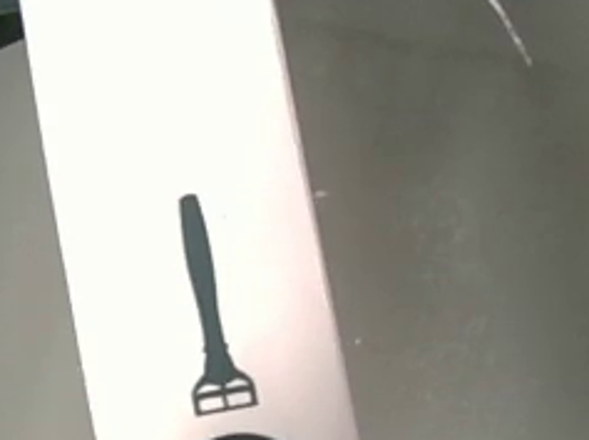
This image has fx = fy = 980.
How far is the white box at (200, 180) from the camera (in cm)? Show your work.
Physical size ≈ 3.2 cm
Endpoints: (54, 208), (301, 162)
Size in pixels = √((301 − 54)² + (208 − 162)²) = 251 px
Distance = focal length × physical size ÷ size in pixels = 980 × 3.2 ÷ 251 = 12.5 cm
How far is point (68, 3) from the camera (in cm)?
12.7
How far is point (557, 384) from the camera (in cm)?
22.6
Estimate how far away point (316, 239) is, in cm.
12.6
